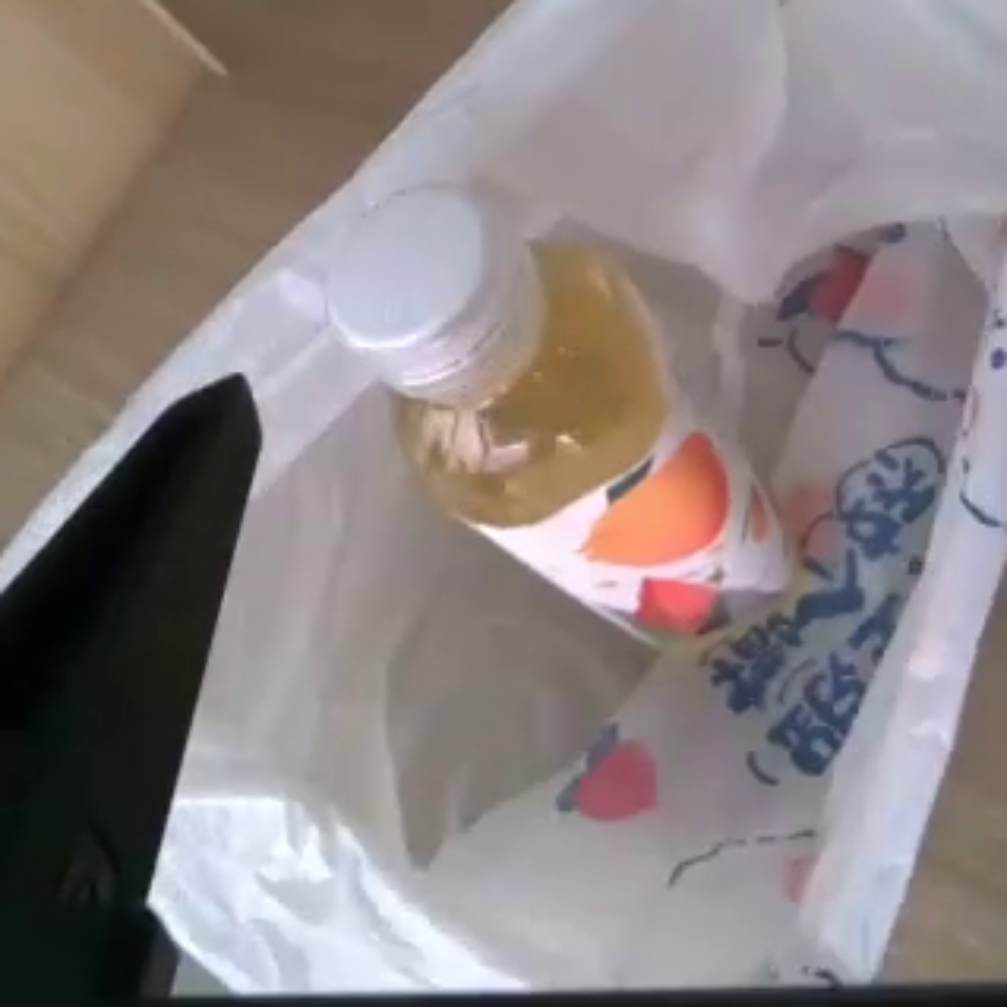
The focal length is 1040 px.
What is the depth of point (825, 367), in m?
0.326
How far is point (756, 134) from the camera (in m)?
0.302
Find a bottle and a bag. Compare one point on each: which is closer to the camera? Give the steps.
Bottle: pixel (563, 449), depth ≈ 21.5 cm
Bag: pixel (500, 806), depth ≈ 31.6 cm
Depths: 21.5 < 31.6
Closer to the camera: bottle
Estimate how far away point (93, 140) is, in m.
0.558
